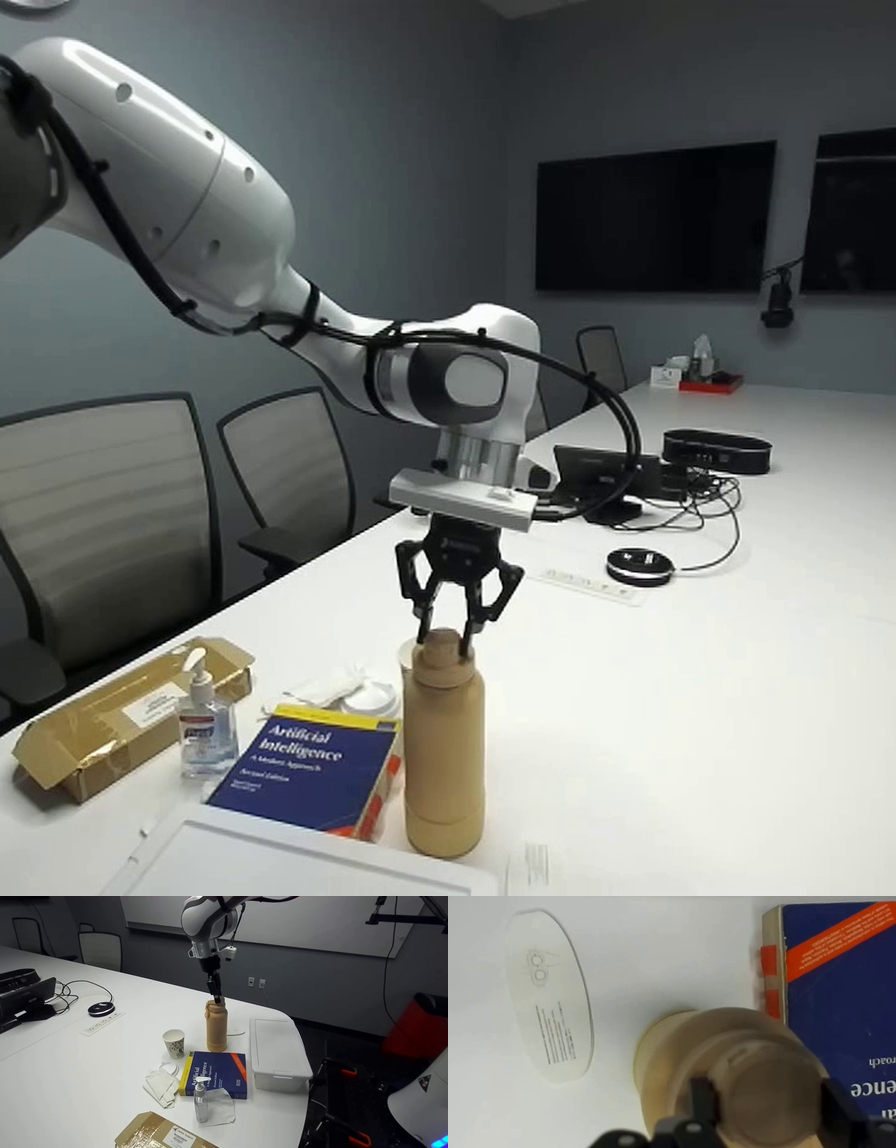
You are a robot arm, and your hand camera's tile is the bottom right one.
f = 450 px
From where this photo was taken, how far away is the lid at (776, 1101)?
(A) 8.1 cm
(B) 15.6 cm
(B) 15.6 cm
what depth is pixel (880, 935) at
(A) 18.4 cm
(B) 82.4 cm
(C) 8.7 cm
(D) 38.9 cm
(D) 38.9 cm
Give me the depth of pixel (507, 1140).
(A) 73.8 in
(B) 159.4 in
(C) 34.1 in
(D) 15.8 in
(D) 15.8 in
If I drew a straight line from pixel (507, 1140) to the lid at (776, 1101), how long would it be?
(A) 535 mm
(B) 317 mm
(B) 317 mm
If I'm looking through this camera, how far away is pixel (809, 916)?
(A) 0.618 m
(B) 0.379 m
(B) 0.379 m
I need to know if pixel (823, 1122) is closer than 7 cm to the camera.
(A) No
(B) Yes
(A) No
